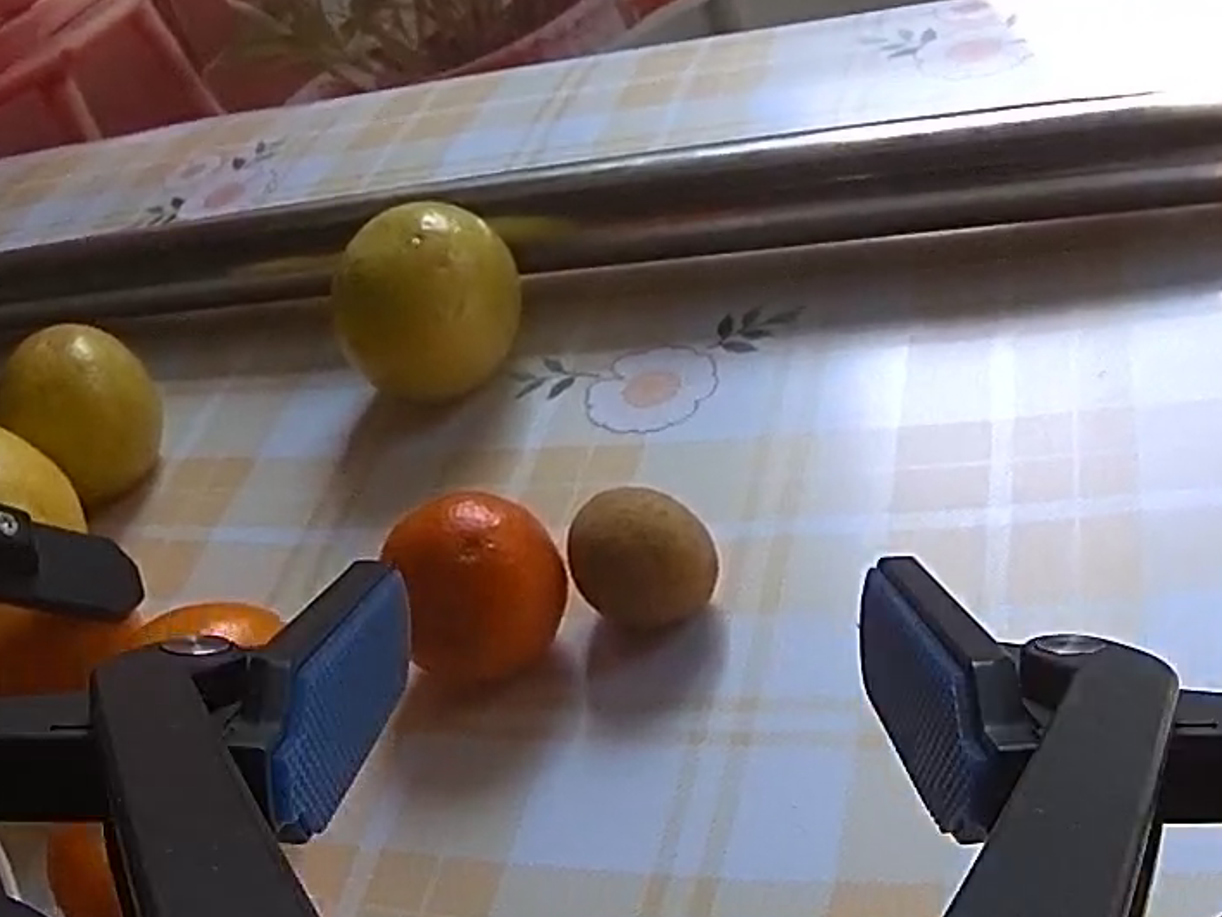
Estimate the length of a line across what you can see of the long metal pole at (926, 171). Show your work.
Actual size ≈ 2.6 cm
Edge pixels: (921, 120), (933, 230)
Size in the image = √((933 - 921)² + (230 - 120)²) = 111 px
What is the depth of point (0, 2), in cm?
89.8
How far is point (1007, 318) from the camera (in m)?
0.279
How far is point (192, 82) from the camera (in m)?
1.014
